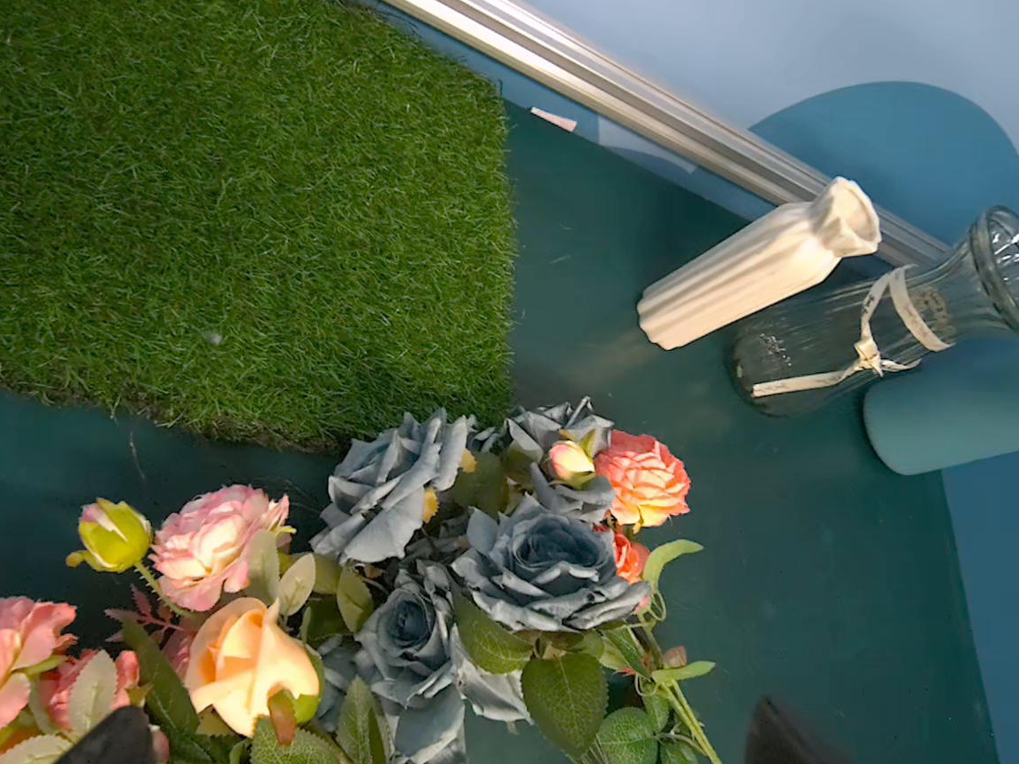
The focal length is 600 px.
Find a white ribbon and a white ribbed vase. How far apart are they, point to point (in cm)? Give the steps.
White ribbon: at (889, 284), depth ≈ 45.8 cm
White ribbed vase: at (789, 250), depth ≈ 41.3 cm
Gap in the image plane ≈ 10.4 cm
Depth gap = 45.8 − 41.3 = 4.5 cm
Total distance = √(gap in the image plane² + depth gap²) = √(10.4² + 4.5²) = 11.3 cm
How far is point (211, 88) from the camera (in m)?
0.39
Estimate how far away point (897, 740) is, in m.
0.54
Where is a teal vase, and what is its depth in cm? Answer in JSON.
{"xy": [996, 402], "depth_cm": 54.4}
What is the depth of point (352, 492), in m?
0.30
